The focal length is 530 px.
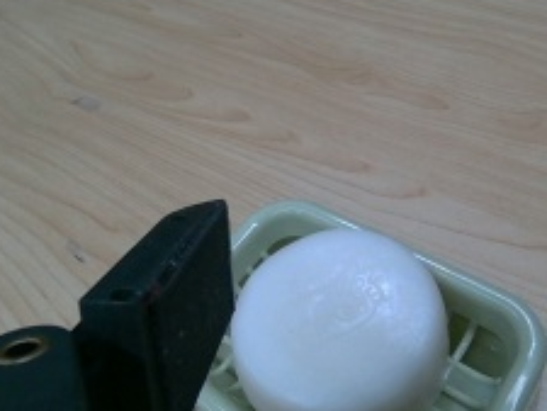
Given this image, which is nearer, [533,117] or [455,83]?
[533,117]

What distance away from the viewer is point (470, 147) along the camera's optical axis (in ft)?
0.826

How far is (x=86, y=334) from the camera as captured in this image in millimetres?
72

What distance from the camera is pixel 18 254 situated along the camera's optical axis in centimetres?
28.7

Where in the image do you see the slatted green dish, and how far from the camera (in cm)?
[494, 387], 15.6 cm

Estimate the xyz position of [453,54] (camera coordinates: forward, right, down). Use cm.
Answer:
(30.3, 10.7, -9.0)

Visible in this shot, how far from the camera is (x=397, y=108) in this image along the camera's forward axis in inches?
11.20

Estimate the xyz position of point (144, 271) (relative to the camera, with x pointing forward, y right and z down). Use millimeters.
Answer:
(76, -17, 9)

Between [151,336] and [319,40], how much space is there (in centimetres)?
30.7

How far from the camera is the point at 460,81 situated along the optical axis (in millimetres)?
285

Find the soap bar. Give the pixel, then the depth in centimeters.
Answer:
(339, 334), 14.9 centimeters

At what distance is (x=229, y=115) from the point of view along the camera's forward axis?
31.8cm

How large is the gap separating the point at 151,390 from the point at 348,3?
346mm

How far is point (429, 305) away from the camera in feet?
0.486

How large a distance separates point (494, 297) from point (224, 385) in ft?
0.318

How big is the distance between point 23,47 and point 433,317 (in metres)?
0.400

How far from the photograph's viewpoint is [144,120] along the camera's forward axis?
0.335 m

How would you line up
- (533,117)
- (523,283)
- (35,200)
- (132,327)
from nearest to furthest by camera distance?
1. (132,327)
2. (523,283)
3. (533,117)
4. (35,200)

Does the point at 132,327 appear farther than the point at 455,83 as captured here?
No
